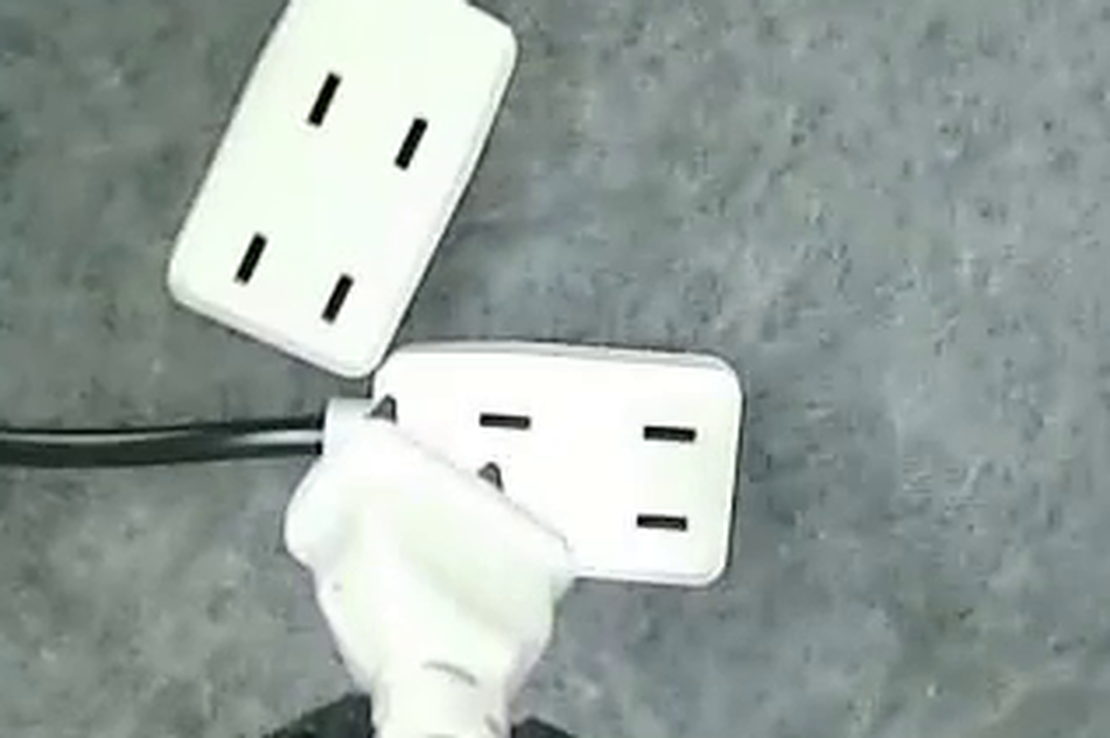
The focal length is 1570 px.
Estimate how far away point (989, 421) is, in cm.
23.6
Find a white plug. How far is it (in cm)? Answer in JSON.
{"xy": [344, 162], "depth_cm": 19.7}
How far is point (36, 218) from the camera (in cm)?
21.4
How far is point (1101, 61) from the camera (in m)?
0.224
